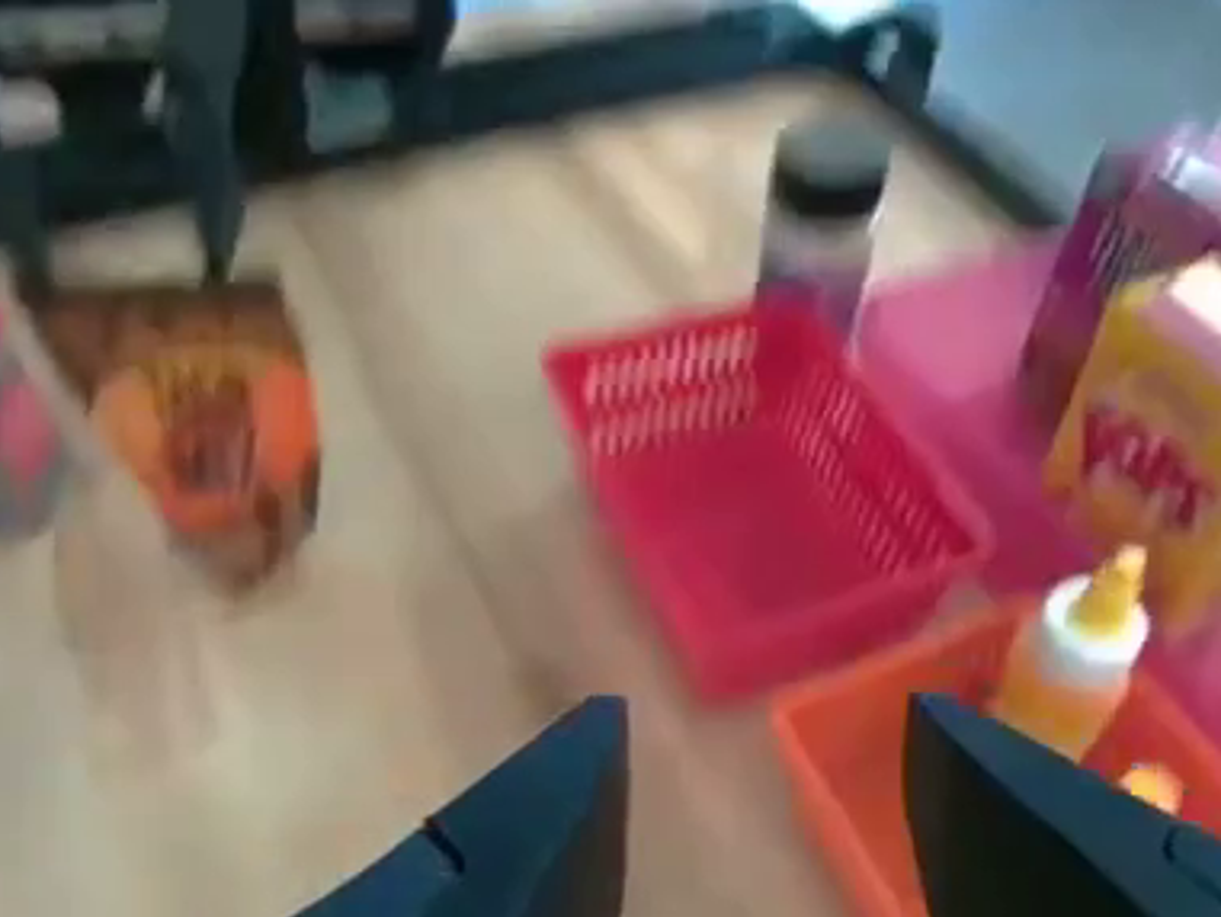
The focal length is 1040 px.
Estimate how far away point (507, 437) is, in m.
0.45
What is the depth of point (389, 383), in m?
0.47
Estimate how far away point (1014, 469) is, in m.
0.45
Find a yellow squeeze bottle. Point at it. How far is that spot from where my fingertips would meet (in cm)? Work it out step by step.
Where the fingertips would meet: at (788, 751), depth: about 10.9 cm
Yellow squeeze bottle: at (1075, 646), depth: about 27.3 cm
Ahead = object depth - fingertip depth = 27.3 - 10.9 = 16.4 cm
Right of the fingertips: about 9.1 cm
Down from the fingertips: about 0.0 cm
Straight-line distance = sqrt(ahead^2 + right^2 + down^2) = sqrt(16.4^2 + 9.1^2 + 0.0^2) = 18.8 cm
